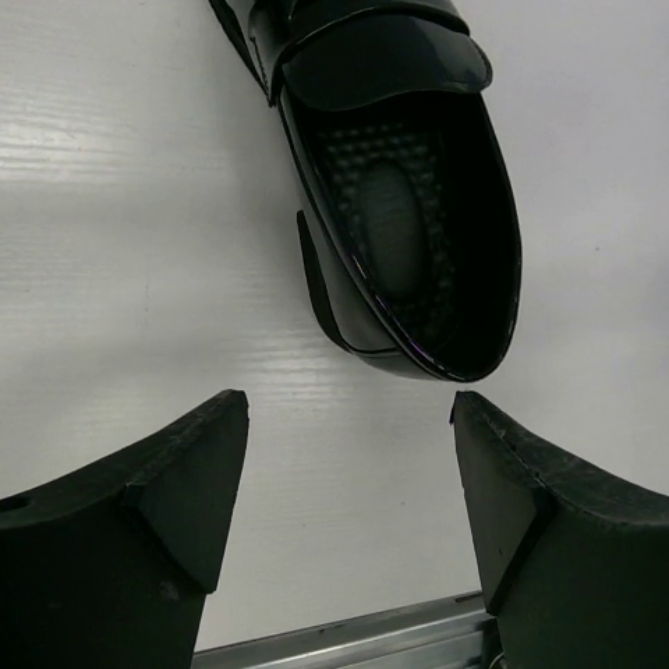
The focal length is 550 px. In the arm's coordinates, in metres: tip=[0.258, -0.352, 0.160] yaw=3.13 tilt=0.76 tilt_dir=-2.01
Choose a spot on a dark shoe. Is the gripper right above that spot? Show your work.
Dark shoe: at (409, 222)
Going straight down, the gripper lands at: (255, 320)
Error right in the picture ~ 0.066 m
Error up in the picture ~ 0.049 m
Picture right, in the arm's axes = (cos(yaw), sin(yaw)) = (cos(3.13), sin(3.13)) = (-1.000, 0.012)
Picture up, in the arm's axes = (-sin(yaw), cos(yaw)) = (-0.012, -1.000)
Move = error right * picture right + error up * picture up = 0.066 * (-1.000, 0.012) + 0.049 * (-0.012, -1.000) = (-0.067, -0.048) m
Target = tip + move = (0.258, -0.352) + (-0.067, -0.048) = (0.191, -0.400) m
Distance to move = sqrt((-0.067)**2 + (-0.048)**2) = 0.082 m
Lined up (within 0.02 m)? 0.082 >= 0.02, so no
